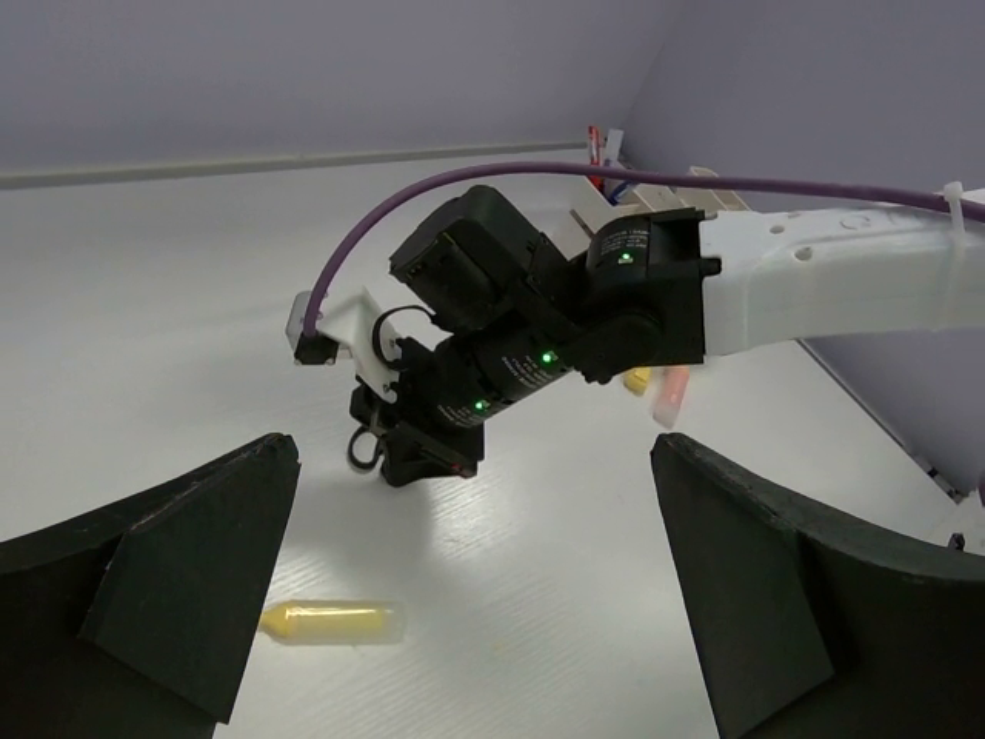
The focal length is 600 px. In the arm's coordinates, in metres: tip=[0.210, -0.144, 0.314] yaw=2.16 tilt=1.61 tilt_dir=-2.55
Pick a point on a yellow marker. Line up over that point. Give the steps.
Yellow marker: at (296, 622)
Spot straight below the gripper: (341, 715)
Offset right in the picture ≈ -0.037 m
Offset up in the picture ≈ 0.050 m
Picture right, in the arm's axes = (cos(yaw), sin(yaw)) = (cos(2.16), sin(2.16)) = (-0.556, 0.831)
Picture up, in the arm's axes = (-sin(yaw), cos(yaw)) = (-0.831, -0.556)
Move = offset right × picture right + offset up × picture up = -0.037 × (-0.556, 0.831) + 0.050 × (-0.831, -0.556) = (-0.021, -0.059) m
Goal = tip + move = (0.210, -0.144) + (-0.021, -0.059) = (0.189, -0.203) m
Distance to move = √((-0.021)² + (-0.059)²) = 0.063 m
Lined up before the move (within 0.02 m)? 0.063 ≥ 0.02, so no
